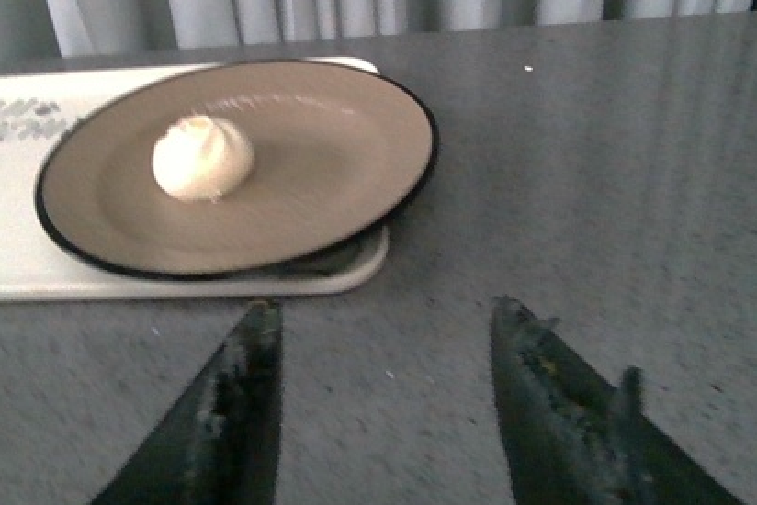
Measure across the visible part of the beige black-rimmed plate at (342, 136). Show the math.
Real span ~ 21.9 cm
Opposite edges: (37, 208), (435, 128)
Span in the image = sqrt((435 - 37)**2 + (208 - 128)**2) = 406 px
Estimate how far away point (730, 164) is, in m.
0.449
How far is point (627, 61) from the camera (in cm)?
58.6
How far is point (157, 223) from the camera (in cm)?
39.3
